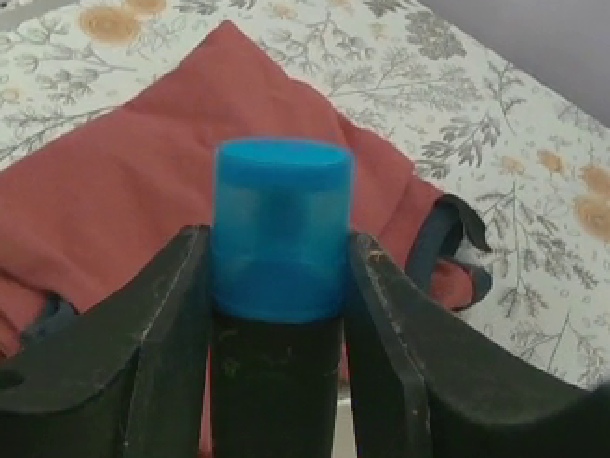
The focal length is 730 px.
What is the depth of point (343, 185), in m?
0.131
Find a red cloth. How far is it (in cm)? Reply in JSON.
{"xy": [71, 220], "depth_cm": 32.9}
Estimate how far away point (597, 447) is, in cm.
3.2
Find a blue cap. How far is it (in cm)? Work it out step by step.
Position in the image: (283, 188)
Edge pixels: (212, 227), (346, 234)
Size in the image = √((346 - 212)² + (234 - 227)²) = 134 px
True size ≈ 2.4 cm
Distance = focal length · true size / size in the image = 730 · 2.4 / 134 = 13.1 cm
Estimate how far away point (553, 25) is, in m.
0.608
